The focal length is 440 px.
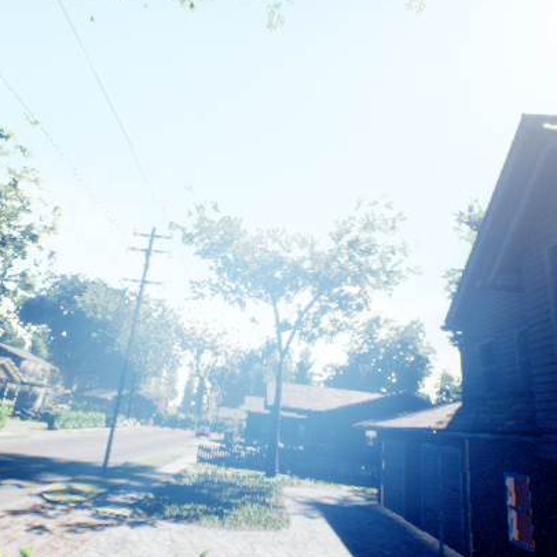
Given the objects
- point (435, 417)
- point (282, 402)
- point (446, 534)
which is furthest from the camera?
point (282, 402)

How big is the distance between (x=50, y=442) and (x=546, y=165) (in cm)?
3383

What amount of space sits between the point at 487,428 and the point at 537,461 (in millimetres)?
1389

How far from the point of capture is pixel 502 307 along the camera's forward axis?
42.1 ft

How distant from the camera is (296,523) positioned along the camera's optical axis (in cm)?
1508

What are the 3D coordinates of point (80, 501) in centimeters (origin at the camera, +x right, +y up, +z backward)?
(-617, -687, -1342)

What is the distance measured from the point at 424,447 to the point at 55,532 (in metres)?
12.9

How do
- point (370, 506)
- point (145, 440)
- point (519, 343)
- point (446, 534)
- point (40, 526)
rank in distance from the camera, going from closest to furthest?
point (40, 526) < point (519, 343) < point (446, 534) < point (370, 506) < point (145, 440)

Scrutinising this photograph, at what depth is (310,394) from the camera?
3827 centimetres

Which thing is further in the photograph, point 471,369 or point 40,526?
point 471,369

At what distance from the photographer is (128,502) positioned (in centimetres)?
1418

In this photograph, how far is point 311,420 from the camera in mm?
50303

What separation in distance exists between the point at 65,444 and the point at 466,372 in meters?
27.6

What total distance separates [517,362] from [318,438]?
114 feet

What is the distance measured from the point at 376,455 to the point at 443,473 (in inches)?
792

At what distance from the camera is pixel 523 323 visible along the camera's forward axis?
11766 mm

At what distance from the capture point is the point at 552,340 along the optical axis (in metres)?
8.76

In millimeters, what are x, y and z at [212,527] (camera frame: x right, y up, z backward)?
(-1987, -7244, -12960)

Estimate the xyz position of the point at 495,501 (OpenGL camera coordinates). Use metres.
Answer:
(5.68, -5.87, -12.24)

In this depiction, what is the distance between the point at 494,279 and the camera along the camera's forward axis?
33.3 ft

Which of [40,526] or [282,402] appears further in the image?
[282,402]

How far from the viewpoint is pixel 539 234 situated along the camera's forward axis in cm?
945
